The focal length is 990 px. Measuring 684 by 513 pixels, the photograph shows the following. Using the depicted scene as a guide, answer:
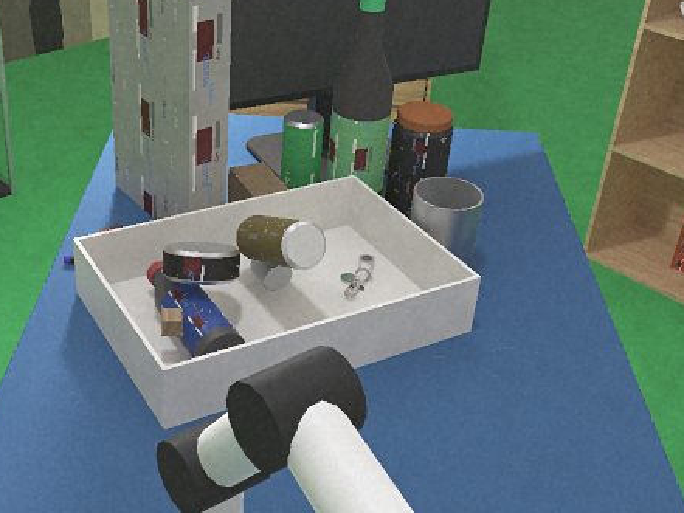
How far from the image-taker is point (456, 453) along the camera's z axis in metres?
0.975

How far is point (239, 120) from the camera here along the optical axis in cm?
157.6

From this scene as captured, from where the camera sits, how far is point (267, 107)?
8.789ft

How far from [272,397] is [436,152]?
0.758m

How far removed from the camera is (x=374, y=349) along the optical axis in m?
1.072

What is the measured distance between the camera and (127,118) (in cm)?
127.2

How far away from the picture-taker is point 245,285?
3.866 feet

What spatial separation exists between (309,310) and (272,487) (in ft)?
0.918

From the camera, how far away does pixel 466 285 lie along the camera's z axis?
3.609 feet

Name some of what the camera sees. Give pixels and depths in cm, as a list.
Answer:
- jar (418, 149): 128.8 cm
- can (200, 262): 103.4 cm
- cylinder (272, 275): 115.7 cm
- bottle (196, 315): 103.3 cm

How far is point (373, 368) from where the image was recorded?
3.524 ft

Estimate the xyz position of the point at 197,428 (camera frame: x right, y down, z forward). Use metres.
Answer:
(-0.108, 0.129, 0.736)

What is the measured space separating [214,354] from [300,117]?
1.440 feet

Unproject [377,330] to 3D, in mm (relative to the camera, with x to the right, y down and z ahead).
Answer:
(37, 79, 1059)
